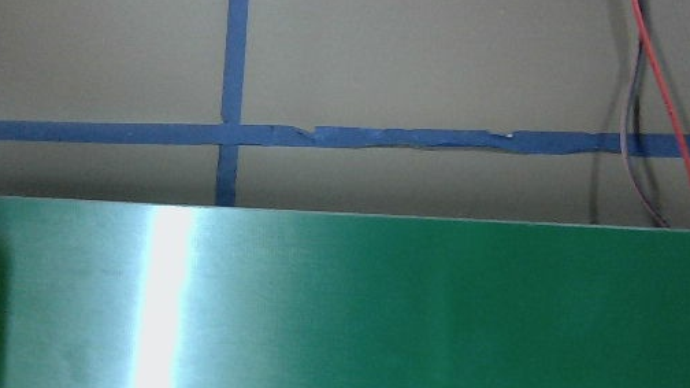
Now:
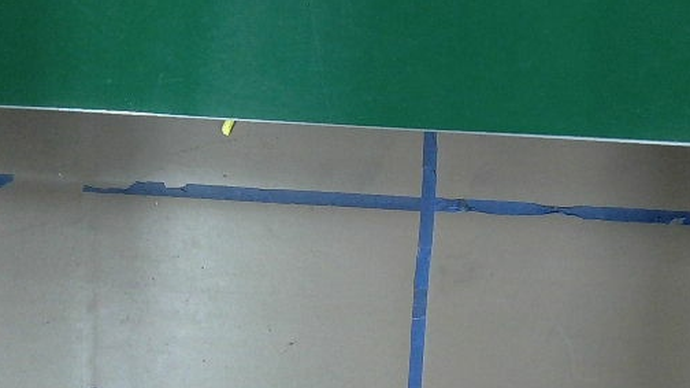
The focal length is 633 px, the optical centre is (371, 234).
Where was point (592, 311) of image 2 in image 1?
out of view
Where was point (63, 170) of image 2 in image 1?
out of view
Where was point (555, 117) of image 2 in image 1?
out of view
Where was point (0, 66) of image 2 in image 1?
out of view
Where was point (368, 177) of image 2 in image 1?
out of view
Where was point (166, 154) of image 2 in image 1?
out of view
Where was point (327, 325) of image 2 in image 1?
out of view
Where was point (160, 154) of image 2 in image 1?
out of view
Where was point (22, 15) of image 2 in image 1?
out of view
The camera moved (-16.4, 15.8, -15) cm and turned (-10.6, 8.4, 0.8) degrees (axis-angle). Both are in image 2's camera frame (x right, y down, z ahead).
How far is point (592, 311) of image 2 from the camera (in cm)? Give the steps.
Match in image 1: out of view, so can't triangulate
Depth ≈ 46.2 cm
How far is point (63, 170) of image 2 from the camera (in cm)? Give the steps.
Match in image 1: out of view, so can't triangulate
Depth ≈ 45.7 cm
